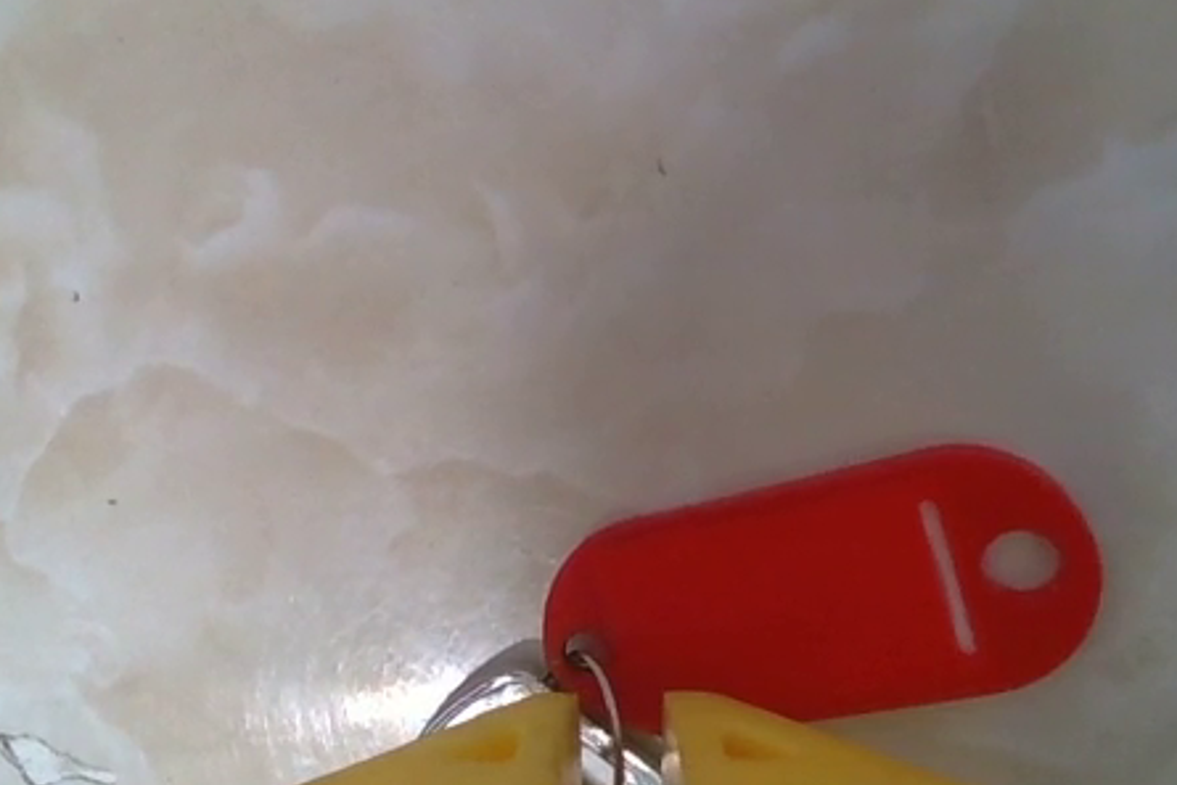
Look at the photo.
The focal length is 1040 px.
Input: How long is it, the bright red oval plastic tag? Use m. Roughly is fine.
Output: 0.05 metres
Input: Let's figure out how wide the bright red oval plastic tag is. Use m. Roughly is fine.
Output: 0.02 metres
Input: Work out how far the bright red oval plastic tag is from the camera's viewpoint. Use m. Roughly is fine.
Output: 0.09 metres
